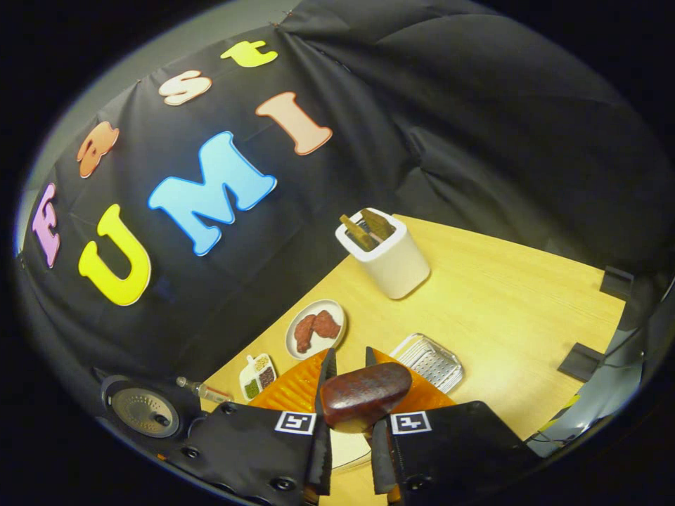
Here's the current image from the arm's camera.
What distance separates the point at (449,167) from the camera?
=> 78.2 cm
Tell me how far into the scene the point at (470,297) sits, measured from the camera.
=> 40.7 cm
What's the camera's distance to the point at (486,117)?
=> 50.4 cm
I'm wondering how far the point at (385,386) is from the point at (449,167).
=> 95.1 cm
